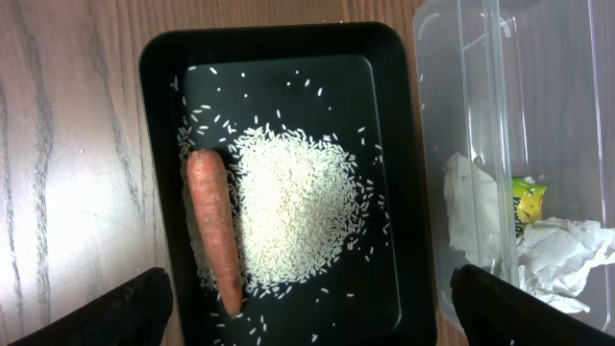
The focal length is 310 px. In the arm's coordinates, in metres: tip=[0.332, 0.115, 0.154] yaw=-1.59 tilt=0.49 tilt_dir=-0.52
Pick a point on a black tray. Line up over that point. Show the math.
Black tray: pixel (347, 56)
Spot straight below the gripper: (258, 209)
Gap right in the picture ≈ 0.075 m
Gap up in the picture ≈ 0.129 m
Picture right, in the arm's axes = (cos(yaw), sin(yaw)) = (cos(-1.59), sin(-1.59)) = (-0.019, -1.000)
Picture up, in the arm's axes = (-sin(yaw), cos(yaw)) = (1.000, -0.019)
Move = gap right × picture right + gap up × picture up = 0.075 × (-0.019, -1.000) + 0.129 × (1.000, -0.019) = (0.128, -0.077) m
New position = tip + move = (0.332, 0.115) + (0.128, -0.077) = (0.460, 0.038) m
Length of the move = √(0.128² + (-0.077)²) = 0.149 m
Lined up before the move (within 0.02 m)? 0.149 ≥ 0.02, so no
